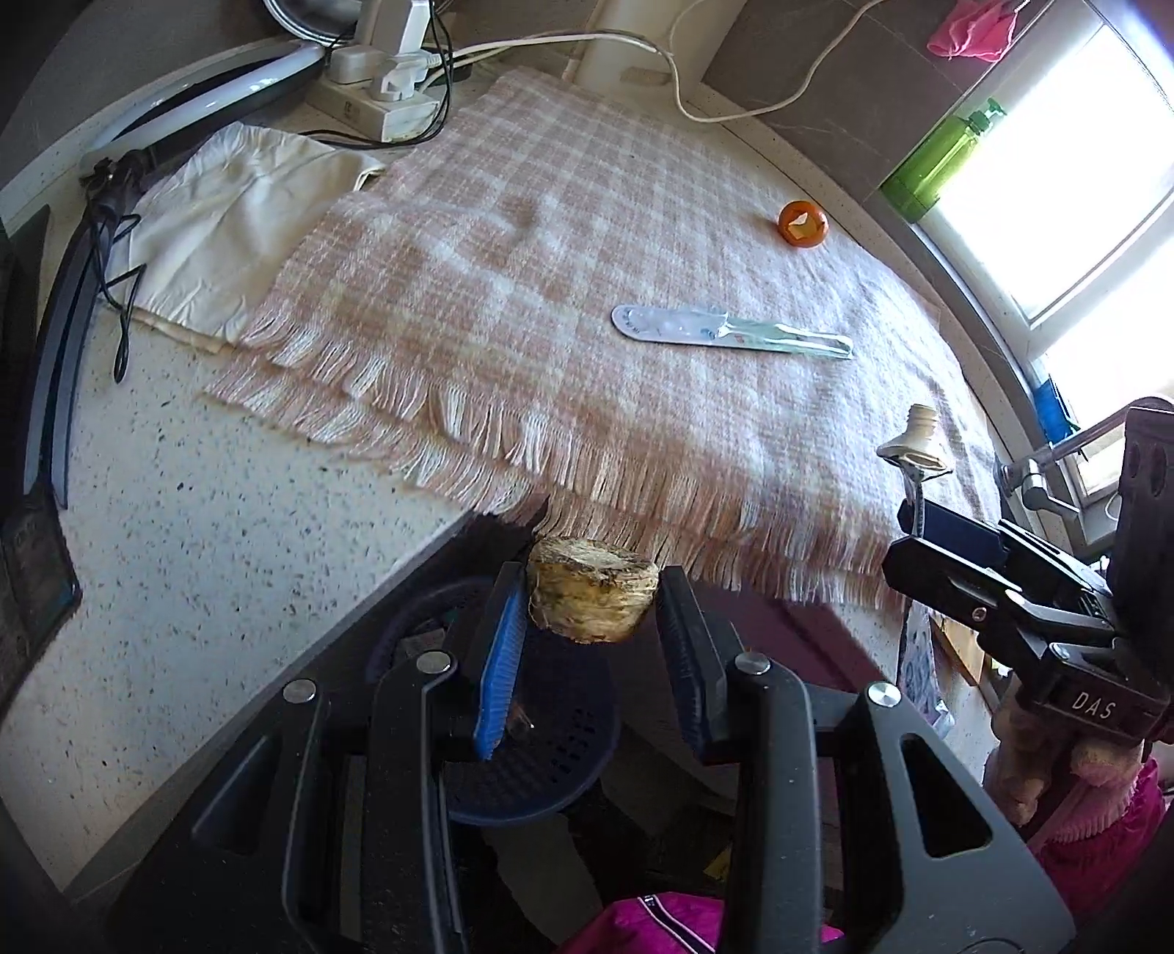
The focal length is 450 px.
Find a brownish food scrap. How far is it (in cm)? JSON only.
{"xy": [591, 599], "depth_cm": 10.3}
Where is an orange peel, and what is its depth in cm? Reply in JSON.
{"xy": [802, 222], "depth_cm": 37.4}
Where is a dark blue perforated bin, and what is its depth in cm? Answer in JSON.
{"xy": [540, 764], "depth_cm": 42.7}
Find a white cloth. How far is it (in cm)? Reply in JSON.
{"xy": [243, 213], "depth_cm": 17.8}
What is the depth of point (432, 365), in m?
0.19
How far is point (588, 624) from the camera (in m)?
0.10
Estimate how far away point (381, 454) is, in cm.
16.9
